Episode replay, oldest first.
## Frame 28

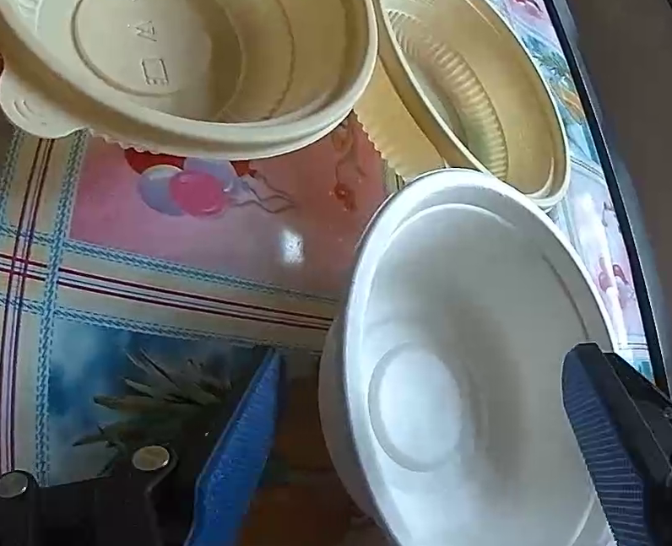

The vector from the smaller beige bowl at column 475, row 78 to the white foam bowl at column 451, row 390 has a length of 182 millimeters.
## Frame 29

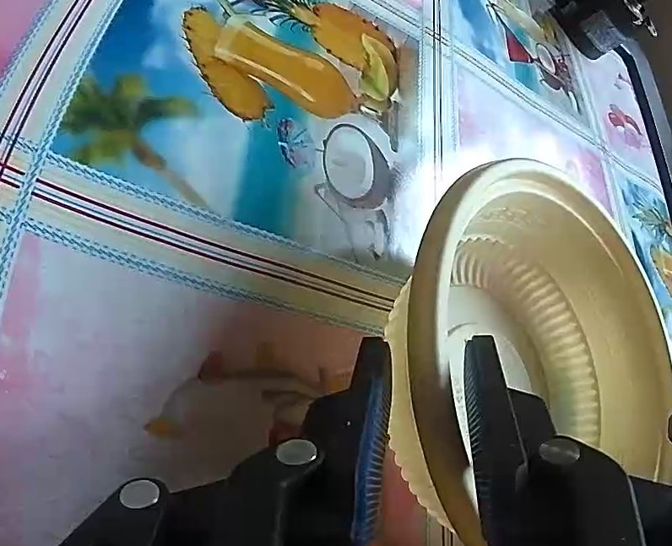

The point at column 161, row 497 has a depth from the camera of 74 millimeters.
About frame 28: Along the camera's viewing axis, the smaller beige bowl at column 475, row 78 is 278 millimeters out.
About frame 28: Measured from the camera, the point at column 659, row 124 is 963 millimeters away.
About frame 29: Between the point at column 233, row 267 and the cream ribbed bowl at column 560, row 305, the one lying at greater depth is the cream ribbed bowl at column 560, row 305.
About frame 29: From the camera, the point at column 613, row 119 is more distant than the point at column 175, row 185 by 195 millimeters.
